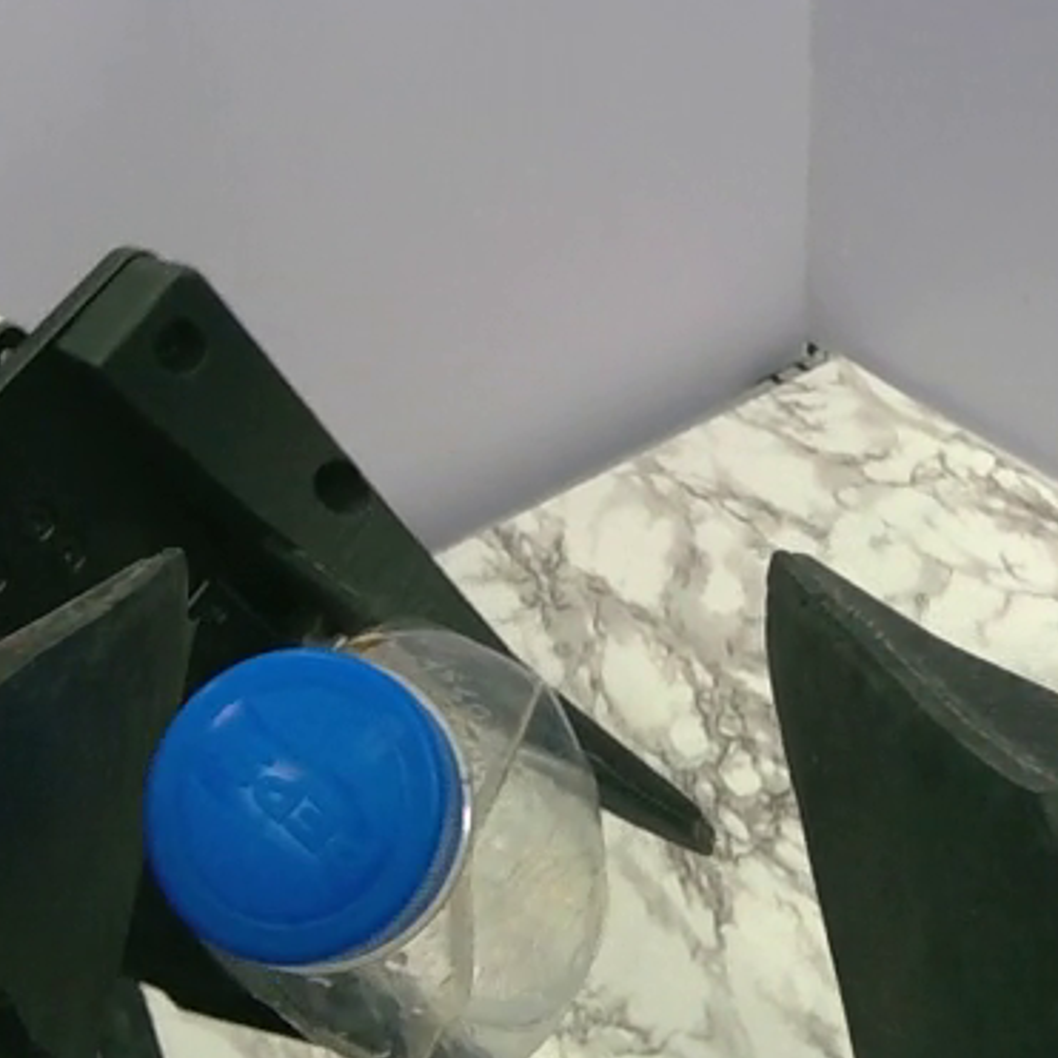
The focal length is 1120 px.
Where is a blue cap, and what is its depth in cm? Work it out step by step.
Position in the image: (300, 785)
Opposite edges: (303, 648), (303, 965)
Size in the image = 965 − 648 = 317 px
True size ≈ 2.8 cm
Depth = focal length × true size / size in the image = 1120 × 2.8 / 317 = 9.9 cm
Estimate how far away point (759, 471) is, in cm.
89.5
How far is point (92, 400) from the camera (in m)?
0.162
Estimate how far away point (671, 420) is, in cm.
99.5
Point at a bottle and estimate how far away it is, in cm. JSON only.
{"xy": [377, 817], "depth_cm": 10.2}
